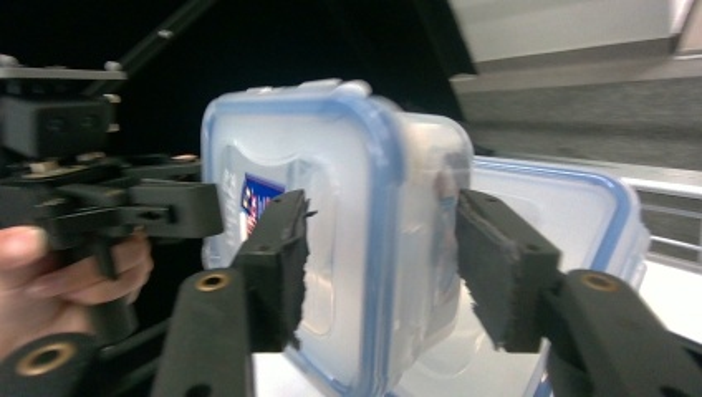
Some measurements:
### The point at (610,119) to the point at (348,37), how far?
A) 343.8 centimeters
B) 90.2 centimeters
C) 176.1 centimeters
B) 90.2 centimeters

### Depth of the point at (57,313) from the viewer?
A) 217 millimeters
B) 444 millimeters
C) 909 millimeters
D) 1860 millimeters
A) 217 millimeters

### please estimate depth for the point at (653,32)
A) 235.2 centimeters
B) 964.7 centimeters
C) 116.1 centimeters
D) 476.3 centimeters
C) 116.1 centimeters

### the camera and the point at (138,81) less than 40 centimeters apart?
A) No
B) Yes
A) No

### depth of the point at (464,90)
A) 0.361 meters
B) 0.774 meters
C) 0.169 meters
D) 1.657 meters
D) 1.657 meters

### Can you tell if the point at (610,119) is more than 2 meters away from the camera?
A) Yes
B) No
B) No

